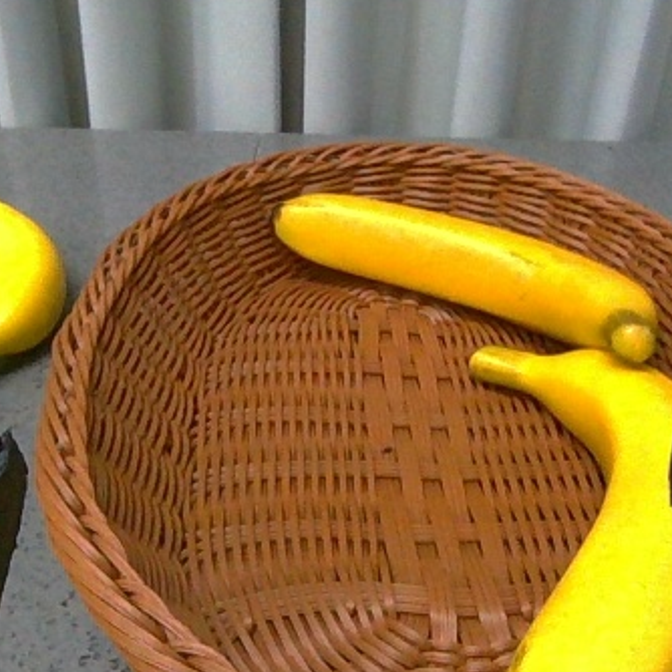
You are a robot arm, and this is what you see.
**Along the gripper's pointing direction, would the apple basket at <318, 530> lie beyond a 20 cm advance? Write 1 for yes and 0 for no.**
0

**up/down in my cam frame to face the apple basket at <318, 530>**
The gripper, to aim squarely at the apple basket at <318, 530>, must move in the image down.

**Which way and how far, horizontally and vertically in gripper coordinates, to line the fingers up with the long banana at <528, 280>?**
To line the gripper up with the long banana at <528, 280> in its own frame, it should move 10.7 cm right and 10.6 cm down.

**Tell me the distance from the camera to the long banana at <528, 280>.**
The long banana at <528, 280> appears at a camera distance of 34.3 cm.

